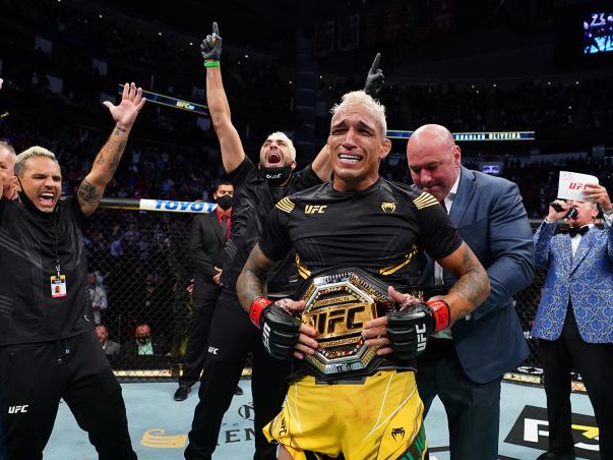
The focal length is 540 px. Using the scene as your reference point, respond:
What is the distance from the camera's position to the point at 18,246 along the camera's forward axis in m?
2.38

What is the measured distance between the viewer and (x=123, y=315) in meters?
7.56

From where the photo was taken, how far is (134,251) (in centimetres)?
976

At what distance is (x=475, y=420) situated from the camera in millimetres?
2018

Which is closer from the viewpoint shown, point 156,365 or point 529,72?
point 156,365

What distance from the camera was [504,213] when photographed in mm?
2064

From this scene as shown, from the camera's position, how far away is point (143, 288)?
840 cm

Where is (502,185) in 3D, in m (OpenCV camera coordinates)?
(0.78, -0.18, 2.11)

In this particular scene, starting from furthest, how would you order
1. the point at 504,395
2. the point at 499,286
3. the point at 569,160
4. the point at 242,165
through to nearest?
the point at 569,160 → the point at 504,395 → the point at 242,165 → the point at 499,286

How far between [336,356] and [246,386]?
360 centimetres

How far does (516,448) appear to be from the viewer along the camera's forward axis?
3.46 metres

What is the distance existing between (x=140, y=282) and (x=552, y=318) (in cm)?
667

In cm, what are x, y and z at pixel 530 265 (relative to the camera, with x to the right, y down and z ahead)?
(84, 13, 200)

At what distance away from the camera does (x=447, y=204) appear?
7.05 feet

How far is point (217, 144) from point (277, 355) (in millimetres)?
19660

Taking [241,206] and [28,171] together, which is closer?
[28,171]

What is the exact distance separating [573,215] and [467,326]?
5.28ft

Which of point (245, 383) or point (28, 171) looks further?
point (245, 383)

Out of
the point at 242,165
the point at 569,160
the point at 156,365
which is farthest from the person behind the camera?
the point at 569,160

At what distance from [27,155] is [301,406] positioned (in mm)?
1672

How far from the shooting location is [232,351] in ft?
9.35

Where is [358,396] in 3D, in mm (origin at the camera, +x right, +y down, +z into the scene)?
(145, 464, 1510)

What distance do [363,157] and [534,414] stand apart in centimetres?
336
